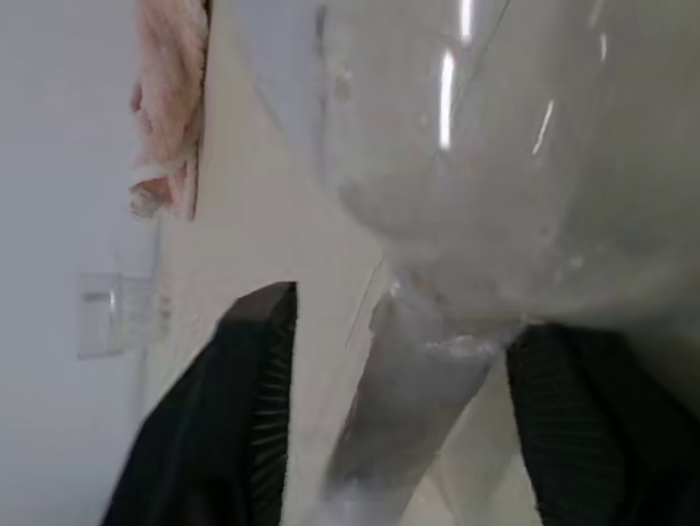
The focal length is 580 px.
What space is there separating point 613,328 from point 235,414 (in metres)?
0.051

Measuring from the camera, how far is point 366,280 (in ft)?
0.471

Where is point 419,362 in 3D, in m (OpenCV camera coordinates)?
(0.011, 0.016, 0.093)

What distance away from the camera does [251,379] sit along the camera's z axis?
0.068m

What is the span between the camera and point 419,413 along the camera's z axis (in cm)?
9.8

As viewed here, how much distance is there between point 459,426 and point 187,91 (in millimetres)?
347

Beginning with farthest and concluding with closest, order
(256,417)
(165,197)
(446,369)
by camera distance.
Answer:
1. (165,197)
2. (446,369)
3. (256,417)

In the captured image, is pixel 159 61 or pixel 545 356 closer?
pixel 545 356

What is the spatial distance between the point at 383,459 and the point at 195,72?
345 millimetres

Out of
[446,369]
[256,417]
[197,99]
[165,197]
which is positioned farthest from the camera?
[165,197]

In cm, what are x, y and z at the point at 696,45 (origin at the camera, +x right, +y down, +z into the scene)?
(4.5, -2.8, 7.4)

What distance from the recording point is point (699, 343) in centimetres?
7.5

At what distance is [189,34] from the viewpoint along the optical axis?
0.384 metres

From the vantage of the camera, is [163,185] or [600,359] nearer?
[600,359]

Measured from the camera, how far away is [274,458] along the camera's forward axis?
2.83 inches

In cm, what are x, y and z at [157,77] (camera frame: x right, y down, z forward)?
(-13.5, -13.0, 39.5)

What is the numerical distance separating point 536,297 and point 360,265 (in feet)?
0.213

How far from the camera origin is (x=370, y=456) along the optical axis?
105 millimetres

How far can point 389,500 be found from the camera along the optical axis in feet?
0.361

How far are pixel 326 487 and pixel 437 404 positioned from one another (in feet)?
0.111

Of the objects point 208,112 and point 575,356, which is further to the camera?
point 208,112

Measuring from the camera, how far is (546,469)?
0.078 metres
